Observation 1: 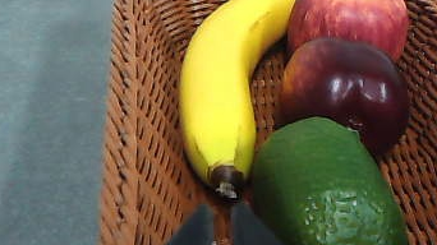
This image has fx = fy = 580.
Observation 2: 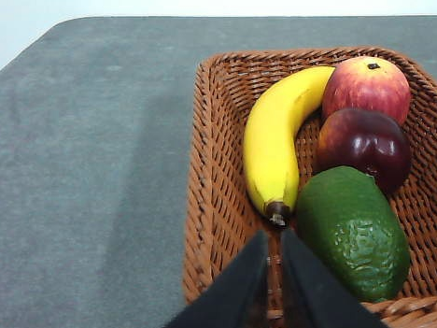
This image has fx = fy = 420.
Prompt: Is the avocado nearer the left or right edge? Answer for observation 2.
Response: right

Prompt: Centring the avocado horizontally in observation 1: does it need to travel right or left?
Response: left

